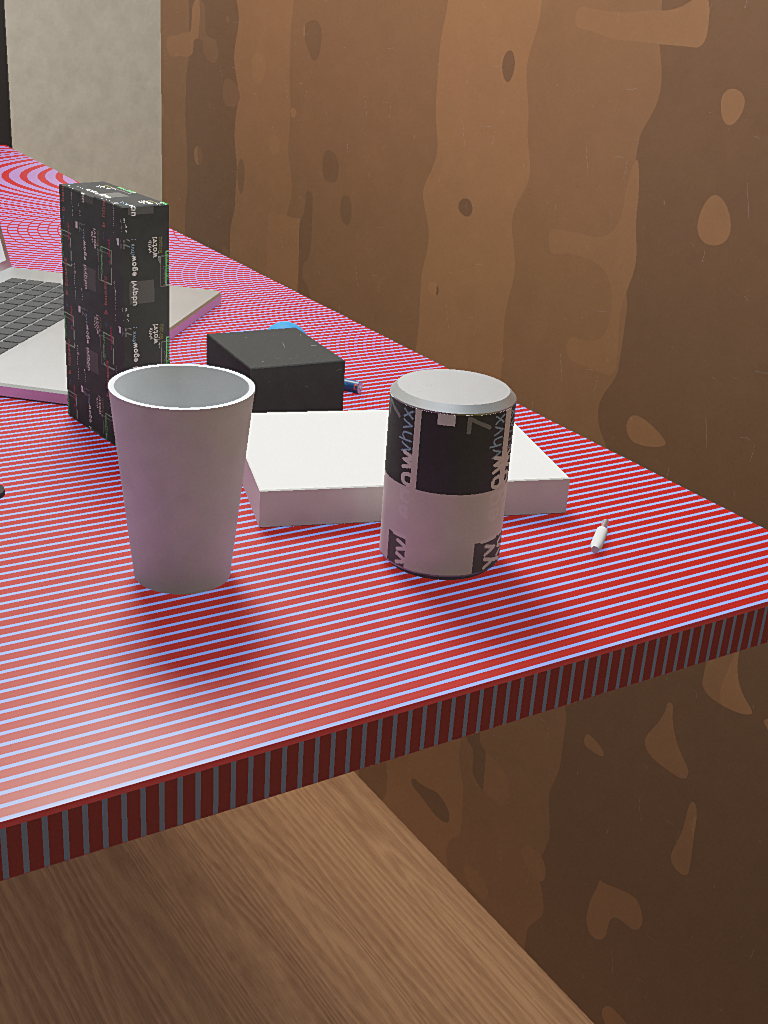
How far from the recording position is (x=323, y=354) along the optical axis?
3.245 ft

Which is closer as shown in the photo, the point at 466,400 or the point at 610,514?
the point at 466,400

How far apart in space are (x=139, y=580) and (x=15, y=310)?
55.5cm

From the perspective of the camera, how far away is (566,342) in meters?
1.447

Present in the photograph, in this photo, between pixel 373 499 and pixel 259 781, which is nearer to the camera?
pixel 259 781

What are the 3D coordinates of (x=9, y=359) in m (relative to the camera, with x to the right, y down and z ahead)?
(-0.311, -0.127, 1.037)

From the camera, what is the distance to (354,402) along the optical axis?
3.376 ft

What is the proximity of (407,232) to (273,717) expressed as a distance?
1.197 meters

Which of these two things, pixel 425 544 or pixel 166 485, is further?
pixel 425 544

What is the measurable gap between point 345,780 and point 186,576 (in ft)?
4.697

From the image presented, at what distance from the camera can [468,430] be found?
2.296 feet

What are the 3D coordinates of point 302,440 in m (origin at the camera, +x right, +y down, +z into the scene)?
(-0.057, -0.050, 0.866)

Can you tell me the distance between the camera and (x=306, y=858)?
188.5cm

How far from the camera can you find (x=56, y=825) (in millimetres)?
527

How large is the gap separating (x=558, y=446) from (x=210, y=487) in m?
0.370

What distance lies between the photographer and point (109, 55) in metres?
4.009

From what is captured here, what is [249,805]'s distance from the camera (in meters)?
1.993
